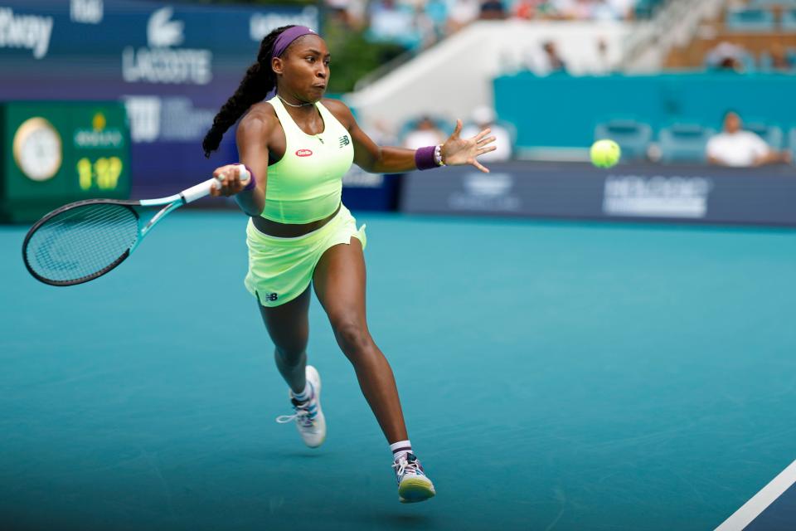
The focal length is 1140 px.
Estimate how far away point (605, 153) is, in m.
7.053
